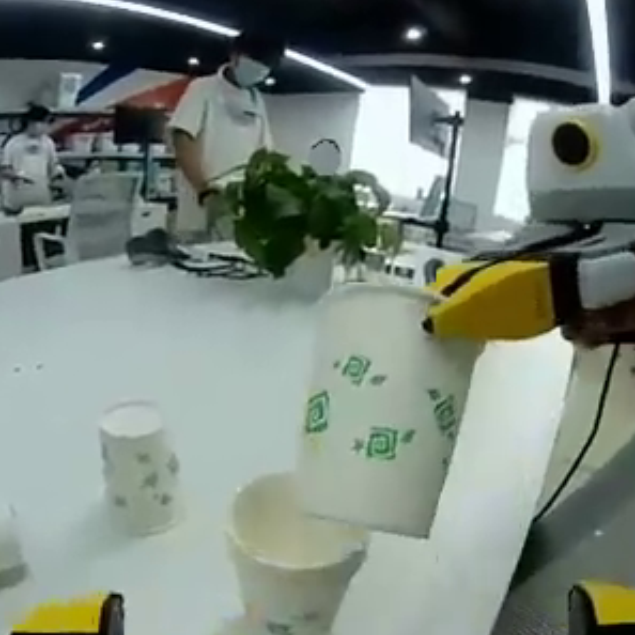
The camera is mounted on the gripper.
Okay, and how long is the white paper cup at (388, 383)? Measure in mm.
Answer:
85 mm.
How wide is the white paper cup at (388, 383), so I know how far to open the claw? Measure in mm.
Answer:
55 mm.
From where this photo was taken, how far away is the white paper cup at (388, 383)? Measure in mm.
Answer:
153 mm.
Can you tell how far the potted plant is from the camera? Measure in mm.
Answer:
819 mm.
